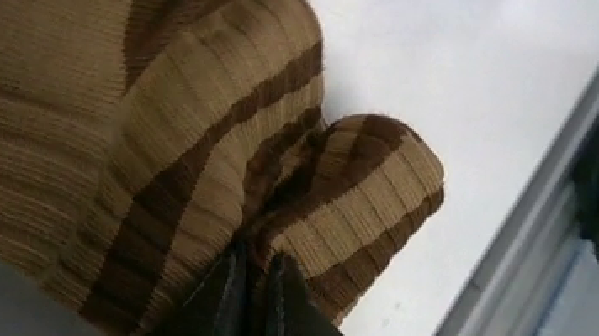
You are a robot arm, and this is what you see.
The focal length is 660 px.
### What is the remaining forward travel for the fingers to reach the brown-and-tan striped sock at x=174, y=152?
0.5 cm.

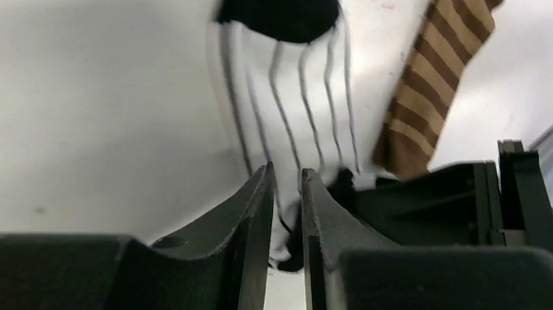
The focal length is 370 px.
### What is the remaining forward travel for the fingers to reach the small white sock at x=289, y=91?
5.9 cm.

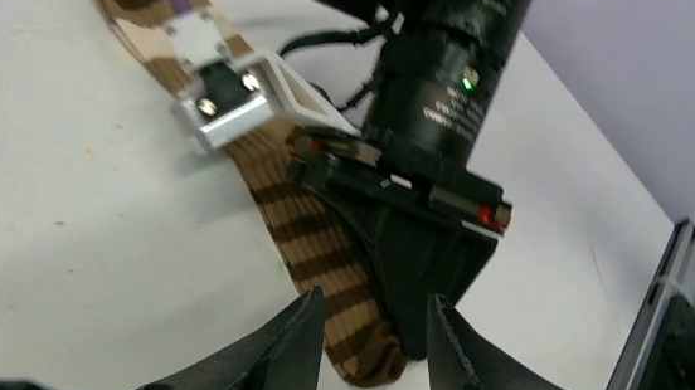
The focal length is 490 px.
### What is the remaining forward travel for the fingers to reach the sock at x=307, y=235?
10.1 cm.

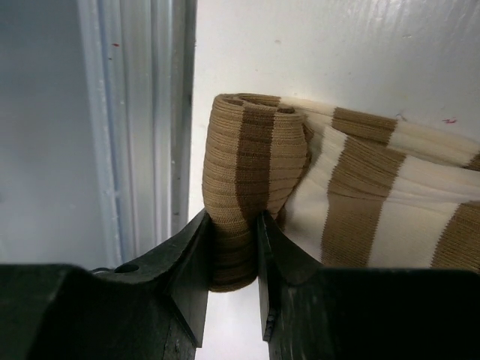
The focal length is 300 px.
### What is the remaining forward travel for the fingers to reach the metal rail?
7.8 cm.

